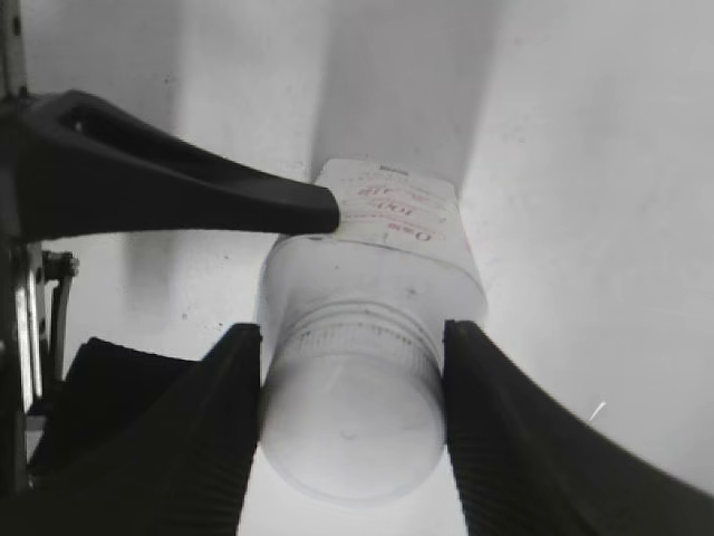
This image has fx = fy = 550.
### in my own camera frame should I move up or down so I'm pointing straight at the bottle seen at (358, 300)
Up, in the camera frame.

